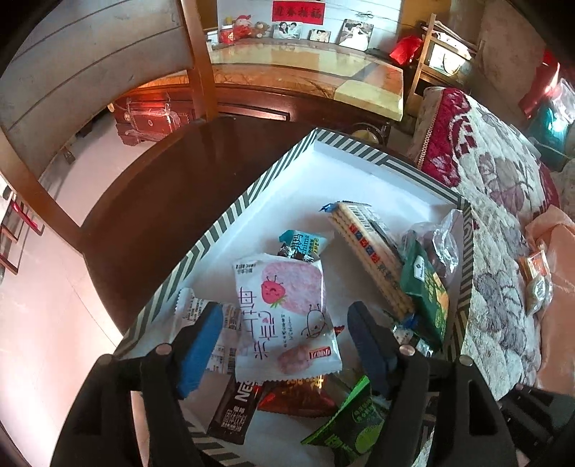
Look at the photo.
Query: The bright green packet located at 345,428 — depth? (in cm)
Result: Around 10.0 cm.
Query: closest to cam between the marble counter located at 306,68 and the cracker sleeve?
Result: The cracker sleeve, it seems.
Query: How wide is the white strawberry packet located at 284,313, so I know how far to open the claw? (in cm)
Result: Around 4.8 cm, I'd say.
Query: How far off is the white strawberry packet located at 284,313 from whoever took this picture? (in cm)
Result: It's roughly 11.9 cm from the lens.
